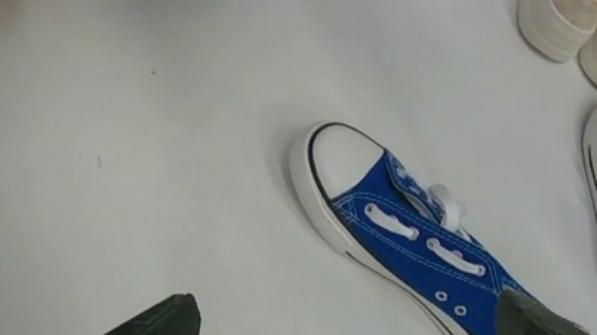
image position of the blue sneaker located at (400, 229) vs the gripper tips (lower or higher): higher
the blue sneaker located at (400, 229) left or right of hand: right
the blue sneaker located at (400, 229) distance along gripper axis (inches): 7.0
